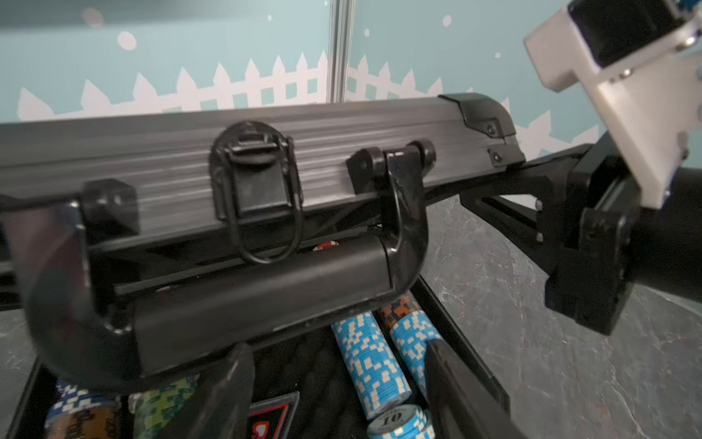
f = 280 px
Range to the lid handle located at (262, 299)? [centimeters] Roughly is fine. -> 10 cm
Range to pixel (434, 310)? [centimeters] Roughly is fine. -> 29 cm
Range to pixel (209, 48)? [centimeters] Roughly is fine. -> 43 cm
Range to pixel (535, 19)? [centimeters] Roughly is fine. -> 41 cm
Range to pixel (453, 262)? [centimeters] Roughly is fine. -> 40 cm
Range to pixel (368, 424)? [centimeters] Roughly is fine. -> 23 cm
